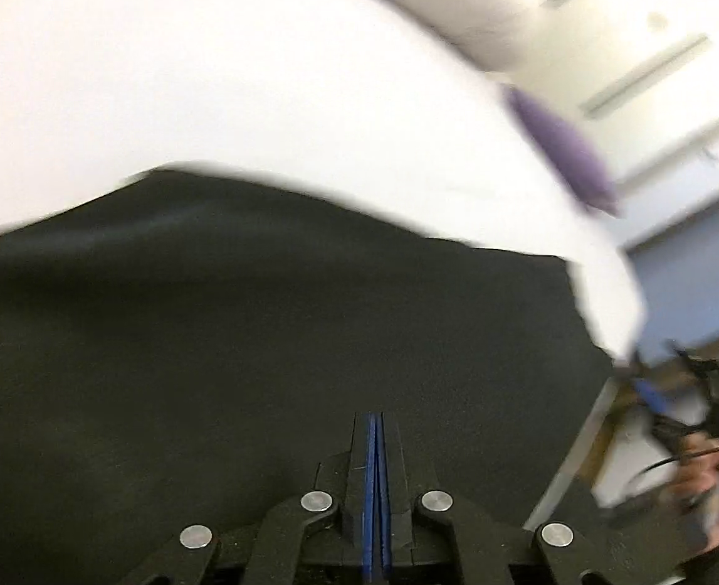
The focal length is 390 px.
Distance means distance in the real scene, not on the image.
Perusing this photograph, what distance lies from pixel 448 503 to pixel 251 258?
5.93 inches

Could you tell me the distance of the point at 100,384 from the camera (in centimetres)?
12.4

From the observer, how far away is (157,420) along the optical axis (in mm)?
132

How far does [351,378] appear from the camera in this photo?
0.197m

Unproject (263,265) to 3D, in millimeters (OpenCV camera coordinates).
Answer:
(-48, -14, 194)

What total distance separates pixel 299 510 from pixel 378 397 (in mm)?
130

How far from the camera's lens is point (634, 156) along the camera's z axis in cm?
211.7

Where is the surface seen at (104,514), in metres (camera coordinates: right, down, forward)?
(-0.092, 0.074, 0.100)

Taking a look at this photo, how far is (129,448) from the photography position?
0.390 feet

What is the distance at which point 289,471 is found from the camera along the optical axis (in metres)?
0.151

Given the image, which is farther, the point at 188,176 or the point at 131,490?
the point at 188,176

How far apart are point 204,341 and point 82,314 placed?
0.056 m

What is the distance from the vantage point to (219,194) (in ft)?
0.638

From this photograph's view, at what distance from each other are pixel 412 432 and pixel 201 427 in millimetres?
112

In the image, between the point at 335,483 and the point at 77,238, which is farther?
the point at 77,238

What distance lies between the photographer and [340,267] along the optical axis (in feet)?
0.746

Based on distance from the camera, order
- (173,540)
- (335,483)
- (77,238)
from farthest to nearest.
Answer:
(77,238) → (335,483) → (173,540)

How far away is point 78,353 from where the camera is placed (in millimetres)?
122

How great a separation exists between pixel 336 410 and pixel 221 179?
13.7cm

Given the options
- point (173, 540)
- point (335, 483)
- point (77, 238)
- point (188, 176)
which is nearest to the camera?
point (173, 540)

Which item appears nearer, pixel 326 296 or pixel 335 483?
pixel 335 483

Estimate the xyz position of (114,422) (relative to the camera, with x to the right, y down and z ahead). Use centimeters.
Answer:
(-9.2, 4.6, 12.0)

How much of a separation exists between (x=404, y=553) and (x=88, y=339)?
13.7 cm
